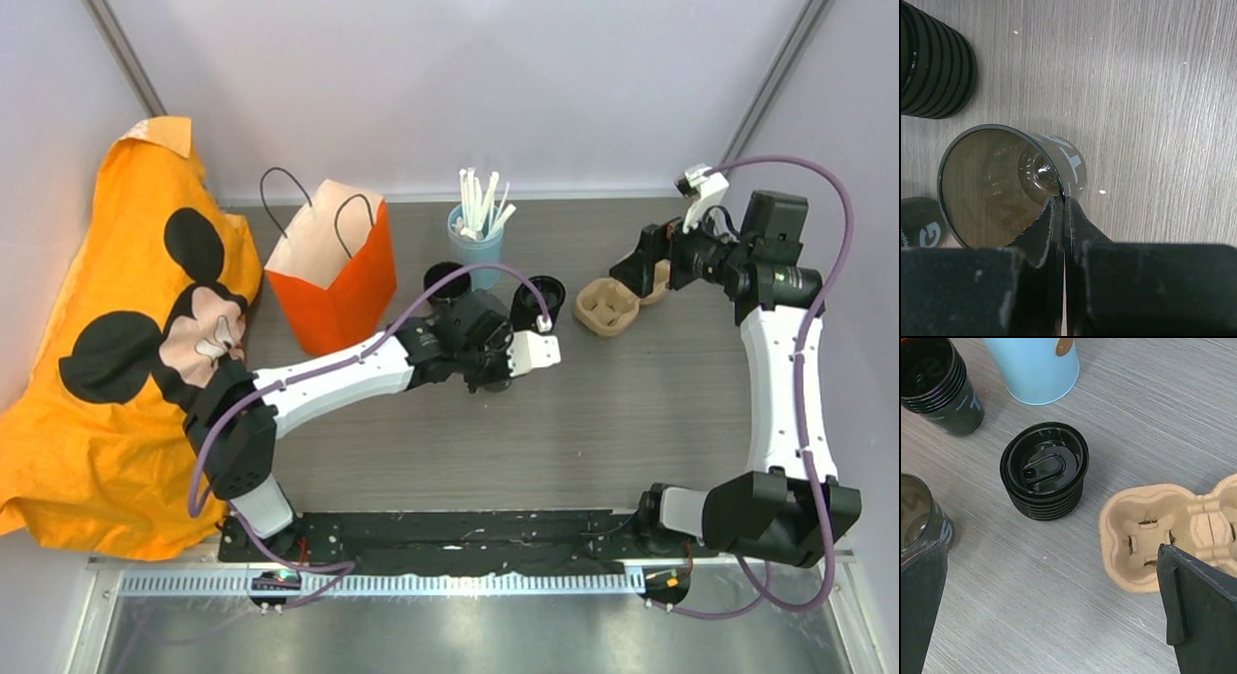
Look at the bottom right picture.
* **end effector approach distance the brown two-cup carrier at x=1213, y=528 (centimeters):** 13.0
* **gripper lateral delta to the brown two-cup carrier at x=1213, y=528 (centimeters; positive means right):** +15.5
